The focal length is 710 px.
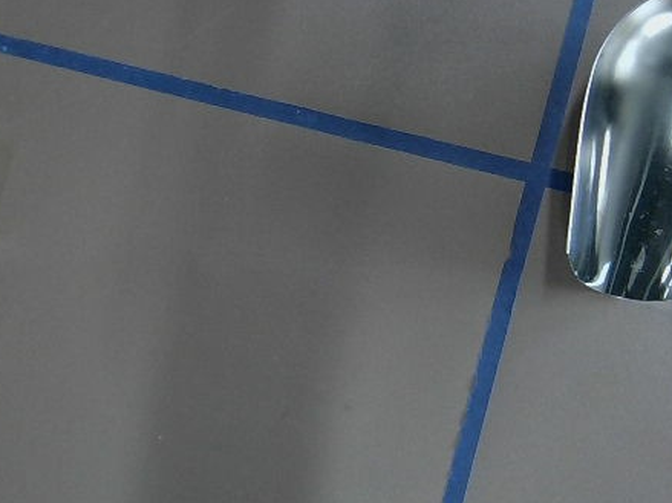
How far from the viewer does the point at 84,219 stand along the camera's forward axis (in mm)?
369

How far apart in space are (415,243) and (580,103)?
10.9cm

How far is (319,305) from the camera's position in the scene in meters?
0.363

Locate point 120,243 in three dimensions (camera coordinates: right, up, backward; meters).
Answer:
(-0.113, 0.004, -0.368)

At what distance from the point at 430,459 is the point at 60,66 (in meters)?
0.281

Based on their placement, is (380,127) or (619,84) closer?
(619,84)

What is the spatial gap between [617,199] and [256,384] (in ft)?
0.649

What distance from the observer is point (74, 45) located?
0.371 m

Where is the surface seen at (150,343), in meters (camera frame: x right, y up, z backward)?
(-0.096, -0.048, -0.367)

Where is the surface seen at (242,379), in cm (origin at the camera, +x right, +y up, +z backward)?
(-4.8, -6.6, -36.4)

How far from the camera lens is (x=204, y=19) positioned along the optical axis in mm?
367

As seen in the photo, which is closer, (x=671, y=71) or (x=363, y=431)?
(x=671, y=71)

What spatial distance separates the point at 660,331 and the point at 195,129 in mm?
256

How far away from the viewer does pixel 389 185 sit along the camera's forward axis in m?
0.361

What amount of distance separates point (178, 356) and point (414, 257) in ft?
0.433

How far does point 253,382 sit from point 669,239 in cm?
21.3

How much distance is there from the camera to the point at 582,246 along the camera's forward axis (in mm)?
339

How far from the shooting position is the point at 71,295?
36.9 centimetres

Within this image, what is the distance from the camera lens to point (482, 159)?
0.359 meters

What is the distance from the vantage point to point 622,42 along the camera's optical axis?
317 mm
